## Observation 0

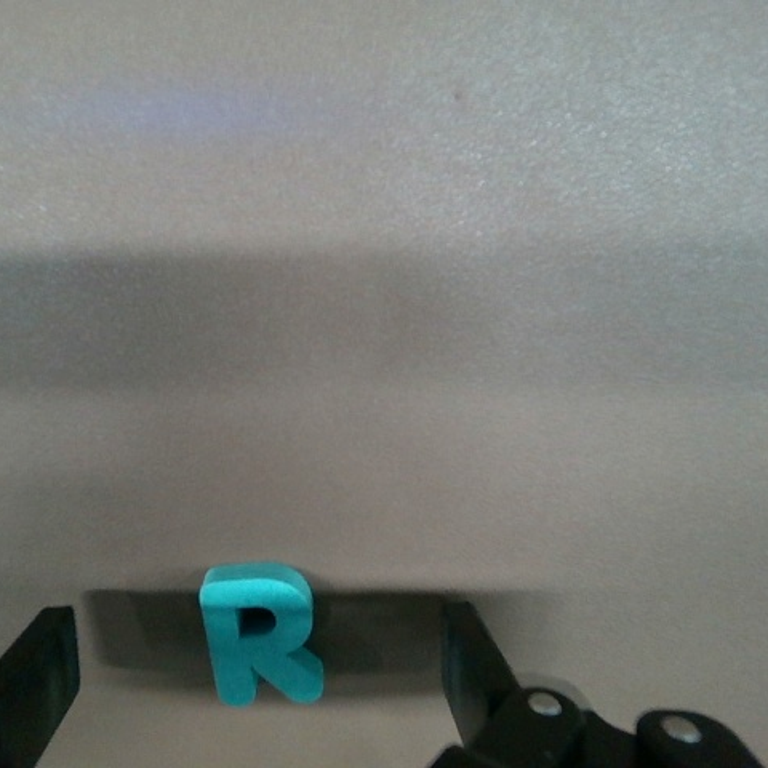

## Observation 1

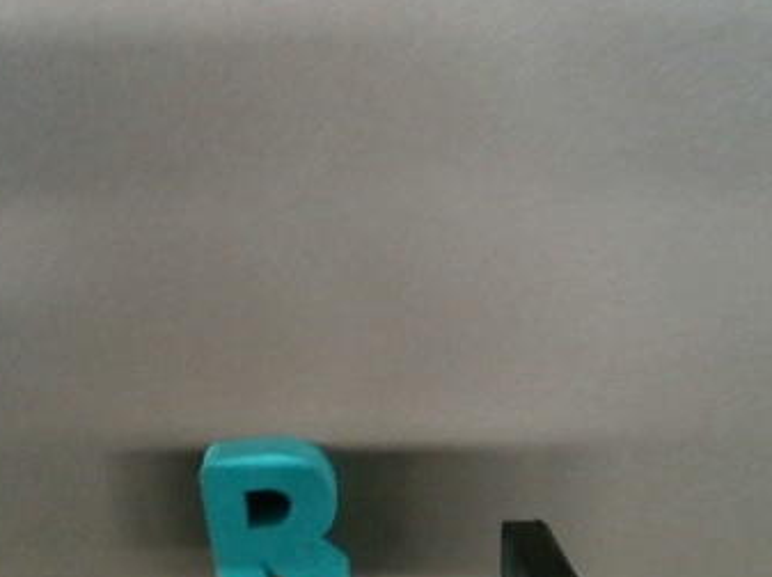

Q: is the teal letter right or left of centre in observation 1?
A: left
